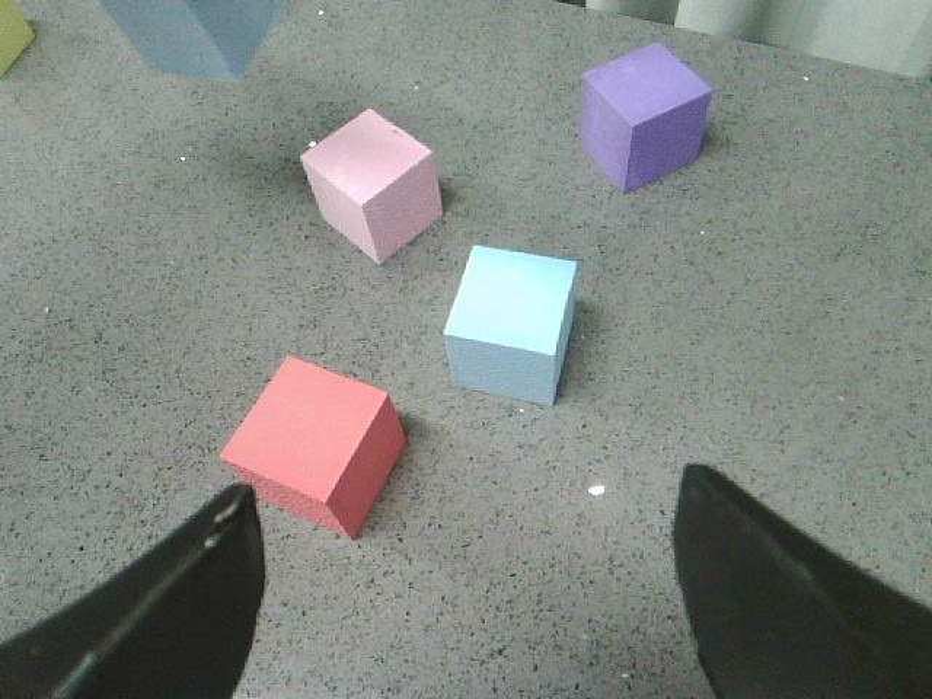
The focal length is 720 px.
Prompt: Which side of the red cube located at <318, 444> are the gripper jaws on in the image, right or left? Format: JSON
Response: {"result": "right"}

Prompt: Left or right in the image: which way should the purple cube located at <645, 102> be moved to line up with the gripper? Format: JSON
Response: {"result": "left"}

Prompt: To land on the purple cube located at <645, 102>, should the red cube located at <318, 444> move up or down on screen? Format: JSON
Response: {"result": "up"}

